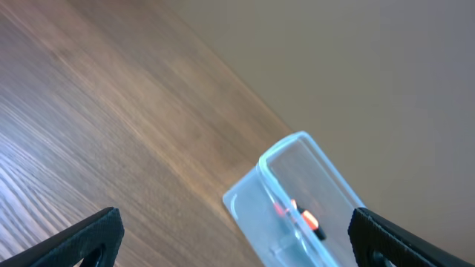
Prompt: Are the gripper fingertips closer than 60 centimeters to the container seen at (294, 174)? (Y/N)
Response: Y.

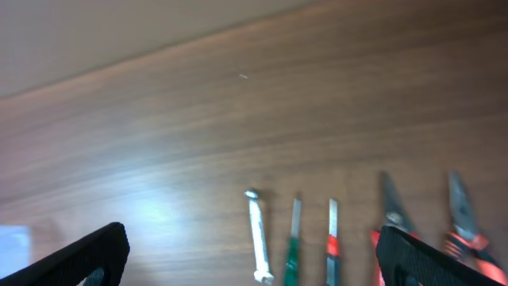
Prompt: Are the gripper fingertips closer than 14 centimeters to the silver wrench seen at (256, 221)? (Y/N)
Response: N.

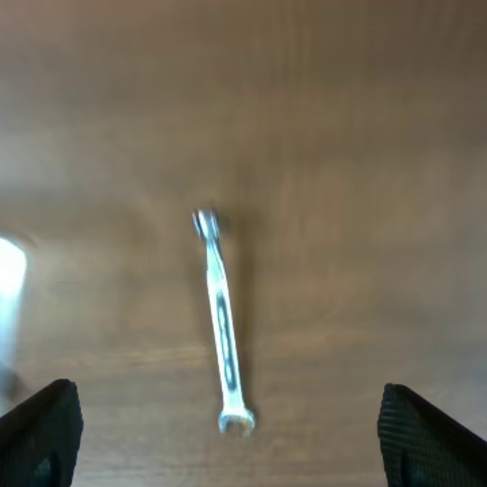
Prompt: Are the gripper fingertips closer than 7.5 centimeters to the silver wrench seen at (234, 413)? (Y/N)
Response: N.

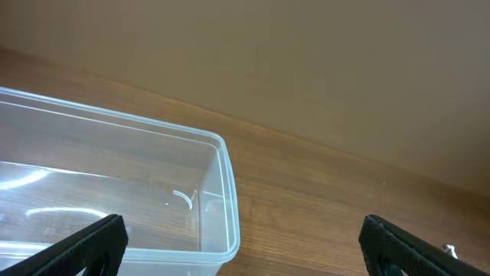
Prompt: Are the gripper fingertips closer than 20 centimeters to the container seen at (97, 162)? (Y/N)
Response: N.

